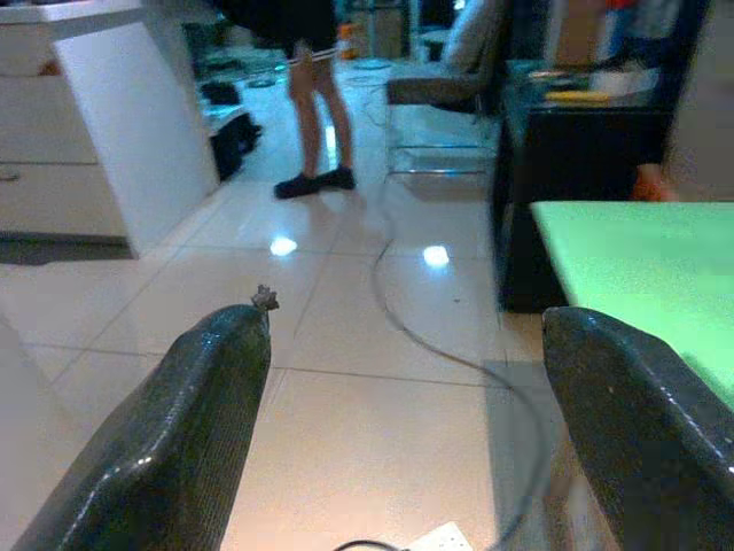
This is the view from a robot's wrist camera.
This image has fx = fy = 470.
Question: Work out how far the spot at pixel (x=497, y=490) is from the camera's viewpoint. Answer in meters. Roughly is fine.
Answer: 0.84

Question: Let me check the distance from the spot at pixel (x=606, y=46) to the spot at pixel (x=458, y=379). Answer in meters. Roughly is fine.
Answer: 0.88

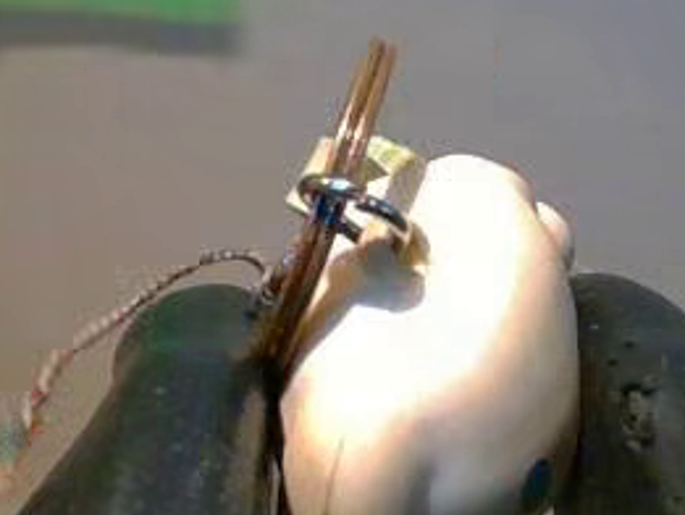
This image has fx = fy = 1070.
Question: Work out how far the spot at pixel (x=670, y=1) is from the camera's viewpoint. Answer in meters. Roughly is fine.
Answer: 0.43

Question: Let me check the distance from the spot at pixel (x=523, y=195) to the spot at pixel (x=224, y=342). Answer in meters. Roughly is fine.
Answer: 0.03

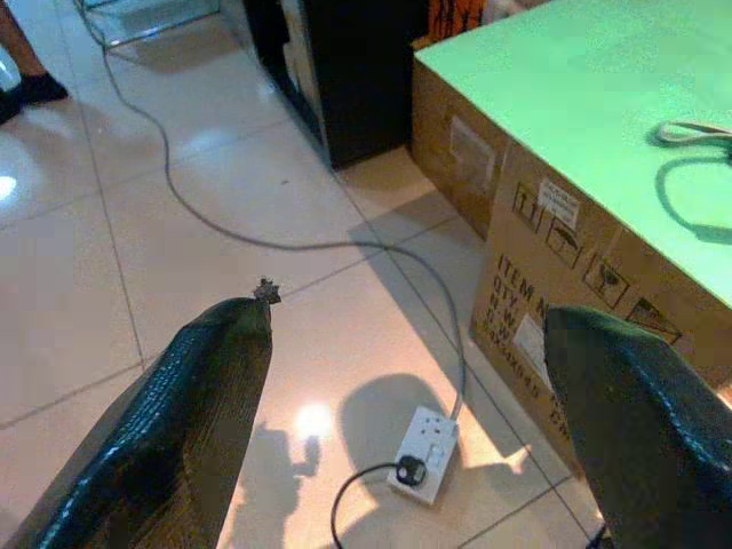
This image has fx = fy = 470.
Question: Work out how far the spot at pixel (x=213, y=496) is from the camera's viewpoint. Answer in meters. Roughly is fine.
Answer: 0.07

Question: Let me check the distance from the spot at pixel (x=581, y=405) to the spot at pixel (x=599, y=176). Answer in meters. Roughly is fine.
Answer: 0.30

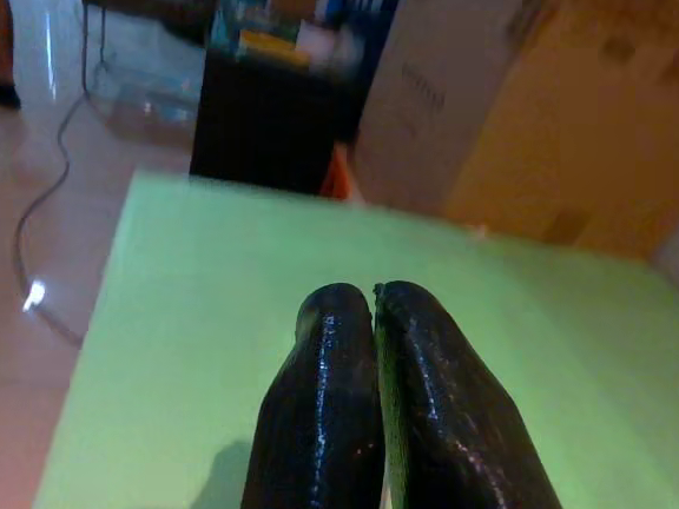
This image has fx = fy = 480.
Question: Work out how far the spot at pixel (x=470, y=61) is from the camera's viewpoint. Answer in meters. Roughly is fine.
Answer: 0.49

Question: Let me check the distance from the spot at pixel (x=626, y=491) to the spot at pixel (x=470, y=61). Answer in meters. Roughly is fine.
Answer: 0.40

